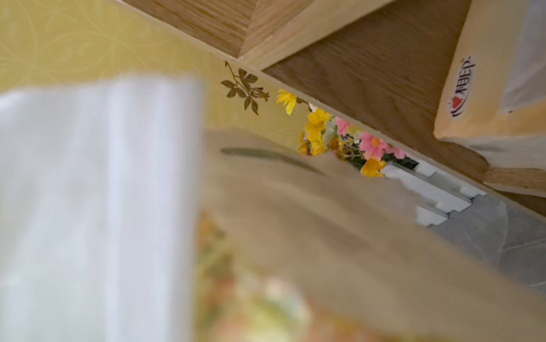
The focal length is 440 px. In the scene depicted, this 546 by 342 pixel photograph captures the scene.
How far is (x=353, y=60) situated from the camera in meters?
0.226

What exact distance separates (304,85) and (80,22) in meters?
0.650

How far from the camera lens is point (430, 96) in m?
0.240

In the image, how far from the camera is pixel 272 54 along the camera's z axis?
0.172 metres

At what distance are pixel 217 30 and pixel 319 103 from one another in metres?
0.058

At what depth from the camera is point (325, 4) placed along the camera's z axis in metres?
0.118

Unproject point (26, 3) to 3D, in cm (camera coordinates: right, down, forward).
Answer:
(-38.3, -23.9, 72.0)

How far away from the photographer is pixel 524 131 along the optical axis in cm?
17.6

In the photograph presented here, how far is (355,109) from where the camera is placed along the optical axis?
22.8cm

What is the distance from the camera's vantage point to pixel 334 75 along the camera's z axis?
8.78 inches

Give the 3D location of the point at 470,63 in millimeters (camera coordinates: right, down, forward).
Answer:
(95, -47, 218)

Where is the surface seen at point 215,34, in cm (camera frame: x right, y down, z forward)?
(-2.5, -5.6, 20.5)

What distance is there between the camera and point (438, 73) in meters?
0.241

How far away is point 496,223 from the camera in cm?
44.1
